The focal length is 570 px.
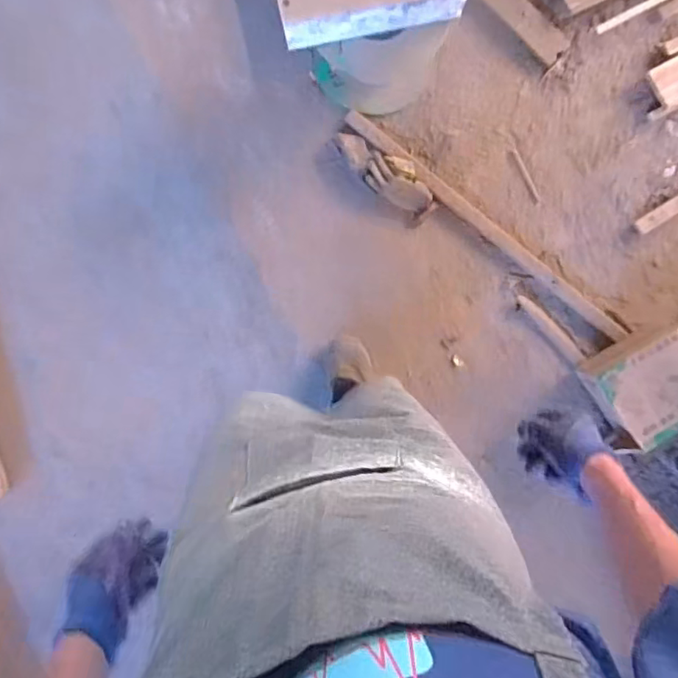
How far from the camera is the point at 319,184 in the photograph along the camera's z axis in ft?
4.445

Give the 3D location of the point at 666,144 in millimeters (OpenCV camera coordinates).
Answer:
(828, -492, 1375)

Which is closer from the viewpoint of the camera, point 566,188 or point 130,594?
point 130,594

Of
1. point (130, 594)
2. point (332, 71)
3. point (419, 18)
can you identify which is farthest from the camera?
point (332, 71)

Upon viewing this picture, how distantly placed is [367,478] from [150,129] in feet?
3.921

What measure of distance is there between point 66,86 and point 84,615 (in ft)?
4.102

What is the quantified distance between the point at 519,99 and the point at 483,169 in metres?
0.198

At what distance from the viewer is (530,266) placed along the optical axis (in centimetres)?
133.9

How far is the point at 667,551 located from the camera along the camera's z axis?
0.473m

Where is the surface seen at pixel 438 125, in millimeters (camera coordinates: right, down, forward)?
(245, -526, 1358)

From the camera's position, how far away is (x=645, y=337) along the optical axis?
4.262 ft

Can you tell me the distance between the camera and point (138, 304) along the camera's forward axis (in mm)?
1359

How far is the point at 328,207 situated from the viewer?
4.429ft

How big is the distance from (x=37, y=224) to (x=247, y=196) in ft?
1.578

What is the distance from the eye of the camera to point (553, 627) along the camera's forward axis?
0.952 ft

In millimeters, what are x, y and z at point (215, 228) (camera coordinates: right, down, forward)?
(-296, -270, 1381)

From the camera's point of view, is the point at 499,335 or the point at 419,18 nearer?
the point at 419,18

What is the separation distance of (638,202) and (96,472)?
143.7 centimetres

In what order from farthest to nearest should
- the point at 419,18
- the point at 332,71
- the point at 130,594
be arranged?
1. the point at 332,71
2. the point at 419,18
3. the point at 130,594

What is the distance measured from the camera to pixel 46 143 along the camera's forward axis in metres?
1.352

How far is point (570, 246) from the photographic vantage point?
4.505 ft

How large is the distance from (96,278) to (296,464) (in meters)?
0.968

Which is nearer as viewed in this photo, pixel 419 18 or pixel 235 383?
pixel 419 18
